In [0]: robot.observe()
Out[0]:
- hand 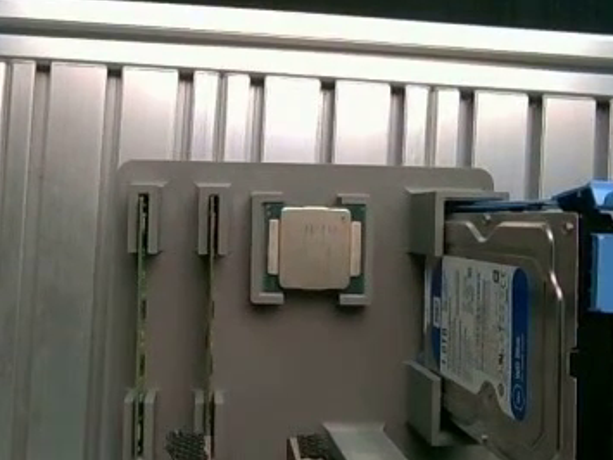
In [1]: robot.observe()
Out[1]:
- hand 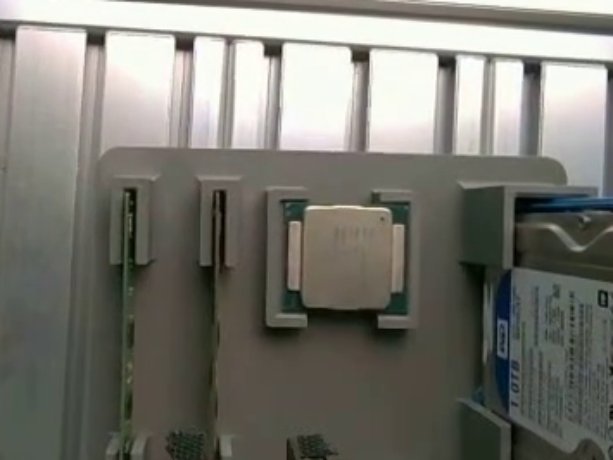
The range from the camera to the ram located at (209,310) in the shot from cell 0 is 36.0 centimeters.
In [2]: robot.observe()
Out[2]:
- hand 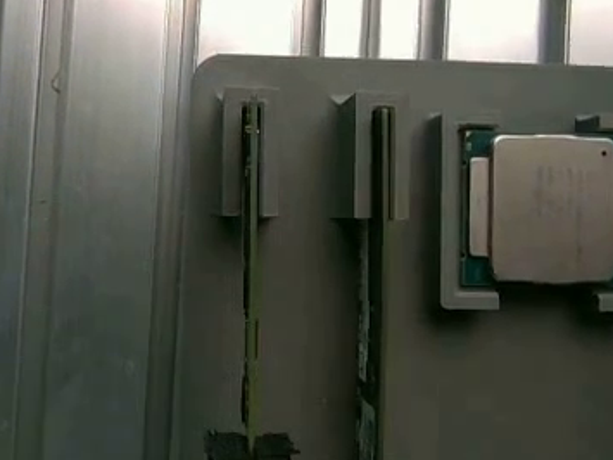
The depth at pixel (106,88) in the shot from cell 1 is 29.1 centimeters.
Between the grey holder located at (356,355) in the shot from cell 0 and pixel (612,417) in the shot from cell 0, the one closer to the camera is pixel (612,417) in the shot from cell 0.
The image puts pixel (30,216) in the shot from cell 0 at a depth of 35.7 centimeters.
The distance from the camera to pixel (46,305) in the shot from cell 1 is 28.8 centimeters.
